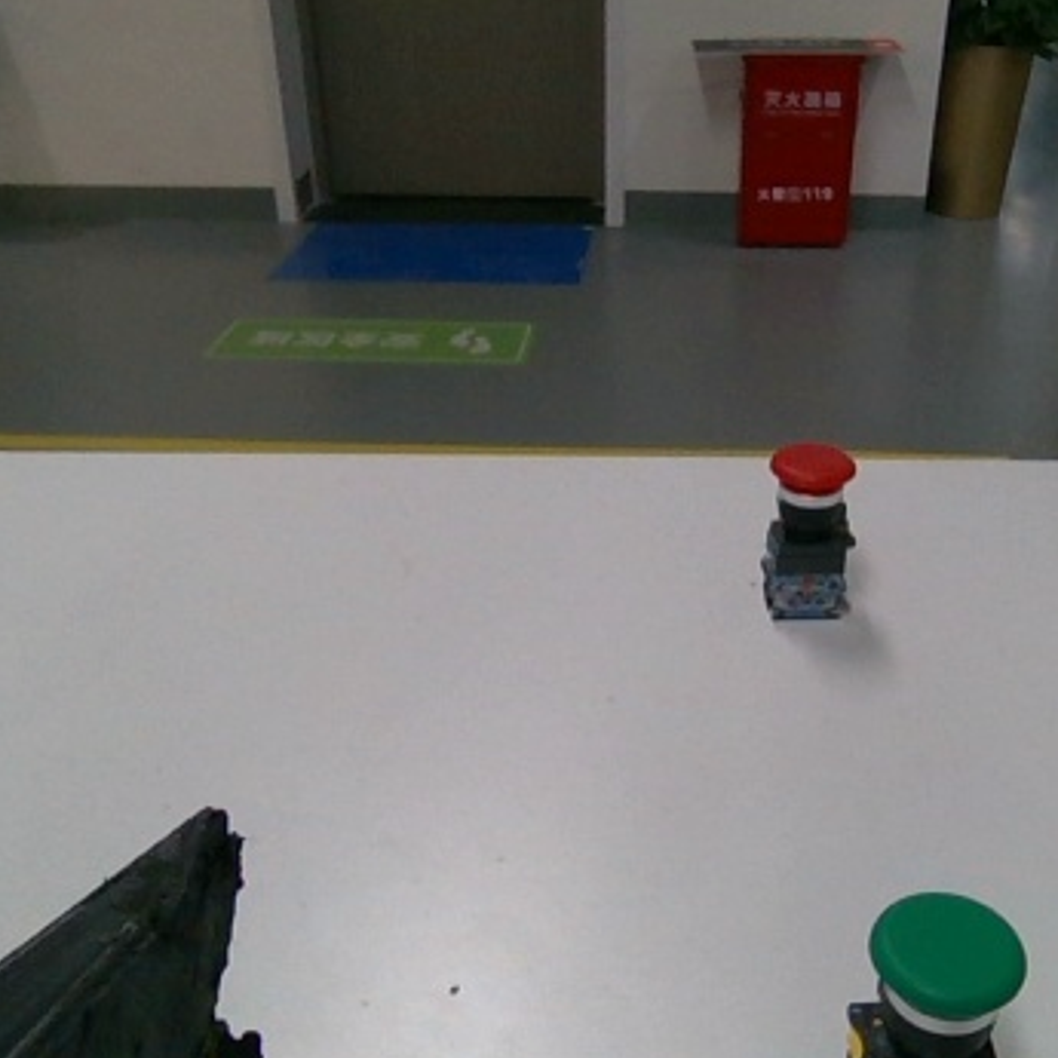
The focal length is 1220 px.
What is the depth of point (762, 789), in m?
0.457
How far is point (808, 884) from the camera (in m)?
0.414
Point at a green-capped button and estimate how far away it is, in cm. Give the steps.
Location: (949, 952)
Endpoints: (872, 956), (1025, 956)
Span in pixels = 1025 - 872 = 153 px
Real span ≈ 3.6 cm
Depth = focal length × real span / span in pixels = 1220 × 3.6 / 153 = 28.7 cm
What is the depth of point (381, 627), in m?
0.553
